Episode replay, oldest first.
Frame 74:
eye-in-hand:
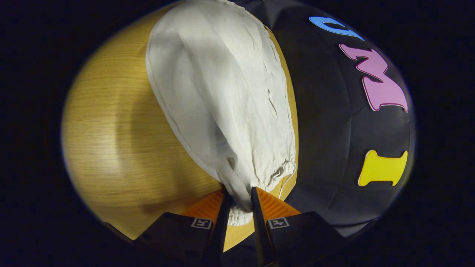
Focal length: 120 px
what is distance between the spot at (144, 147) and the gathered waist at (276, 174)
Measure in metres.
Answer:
That's roughly 0.211 m.
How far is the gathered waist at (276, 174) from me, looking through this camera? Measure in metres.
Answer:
Looks like 0.206 m.
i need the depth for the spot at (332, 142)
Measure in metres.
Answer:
Roughly 0.391 m from the viewpoint.
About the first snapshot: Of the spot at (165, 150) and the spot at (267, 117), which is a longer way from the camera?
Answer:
The spot at (267, 117) is deeper.
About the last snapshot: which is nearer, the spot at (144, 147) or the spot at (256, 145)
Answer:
The spot at (144, 147), by the look of it.
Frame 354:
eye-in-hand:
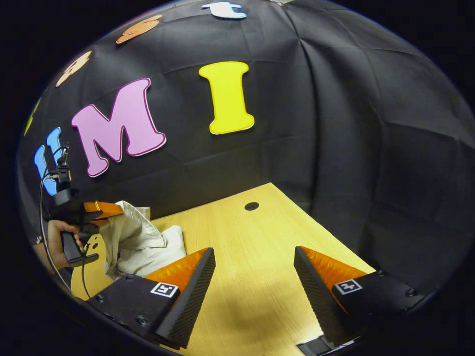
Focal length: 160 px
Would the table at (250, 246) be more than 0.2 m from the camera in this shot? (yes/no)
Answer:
yes
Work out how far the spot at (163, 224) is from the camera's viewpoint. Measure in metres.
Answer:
I'd say 0.608 m.
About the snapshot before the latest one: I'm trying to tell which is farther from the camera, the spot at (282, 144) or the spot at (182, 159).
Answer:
I think the spot at (282, 144).
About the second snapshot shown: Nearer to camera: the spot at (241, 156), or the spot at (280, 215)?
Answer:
The spot at (280, 215), I think.
